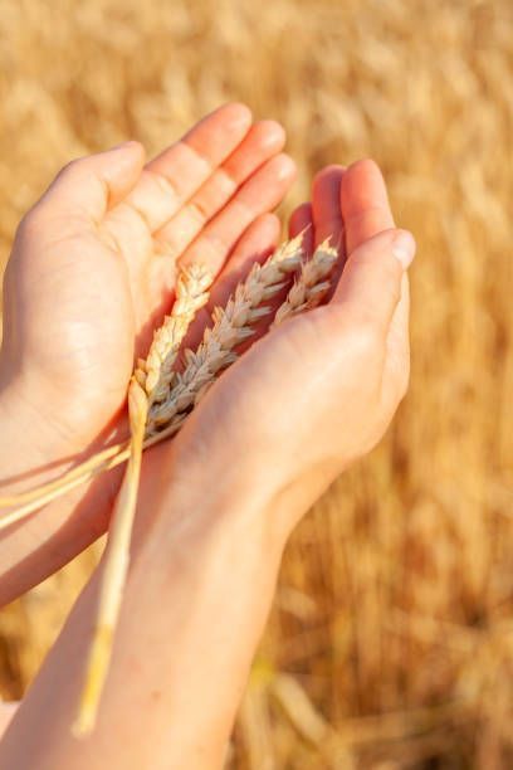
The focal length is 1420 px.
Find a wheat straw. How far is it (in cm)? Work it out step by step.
Pixel: (113, 566)
Endpoints: (86, 732), (143, 390)
Span in the image = sqrt((143 - 86)**2 + (732 - 390)**2) = 347 px
Physical span ~ 16.0 cm
Distance = focal length * physical span / span in the image = 1420 * 16.0 / 347 = 65.5 cm
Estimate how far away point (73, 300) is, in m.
0.877
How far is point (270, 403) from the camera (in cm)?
75.0
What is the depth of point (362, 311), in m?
0.787
